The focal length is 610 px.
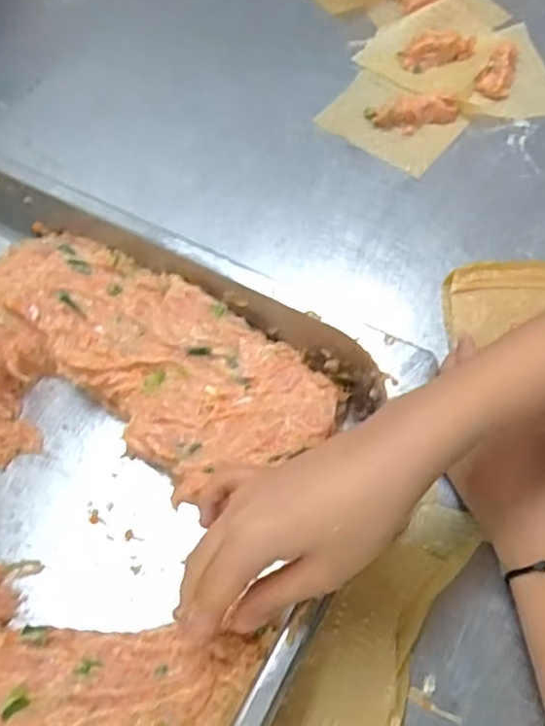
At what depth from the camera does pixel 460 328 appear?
432 mm

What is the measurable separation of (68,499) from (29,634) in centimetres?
8.4

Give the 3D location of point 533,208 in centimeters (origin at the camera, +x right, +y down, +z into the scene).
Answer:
(21.9, -13.0, 49.1)

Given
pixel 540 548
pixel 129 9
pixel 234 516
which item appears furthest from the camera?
pixel 129 9

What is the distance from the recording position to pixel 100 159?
1.793ft

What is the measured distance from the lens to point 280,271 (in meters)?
0.48

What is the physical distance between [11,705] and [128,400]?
176 millimetres

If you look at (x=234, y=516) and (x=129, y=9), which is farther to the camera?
(x=129, y=9)

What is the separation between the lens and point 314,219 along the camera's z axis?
499 millimetres

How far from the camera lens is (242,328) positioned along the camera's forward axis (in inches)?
16.31

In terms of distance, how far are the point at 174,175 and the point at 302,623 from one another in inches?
15.23

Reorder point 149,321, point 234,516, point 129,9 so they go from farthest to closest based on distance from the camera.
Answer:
point 129,9, point 149,321, point 234,516

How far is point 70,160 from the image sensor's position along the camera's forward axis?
0.55 metres

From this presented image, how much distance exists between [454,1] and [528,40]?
0.268 feet

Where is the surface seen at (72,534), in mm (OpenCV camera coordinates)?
(-125, 108, 397)

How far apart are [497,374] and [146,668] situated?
24.2cm

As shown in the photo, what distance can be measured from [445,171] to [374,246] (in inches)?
3.94

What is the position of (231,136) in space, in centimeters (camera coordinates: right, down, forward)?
(-3.6, -20.6, 55.6)

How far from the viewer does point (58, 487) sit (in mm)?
411

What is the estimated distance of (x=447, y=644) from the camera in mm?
354

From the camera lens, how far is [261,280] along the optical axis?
1.572 ft

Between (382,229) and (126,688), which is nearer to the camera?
(126,688)

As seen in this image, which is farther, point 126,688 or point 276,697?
point 126,688
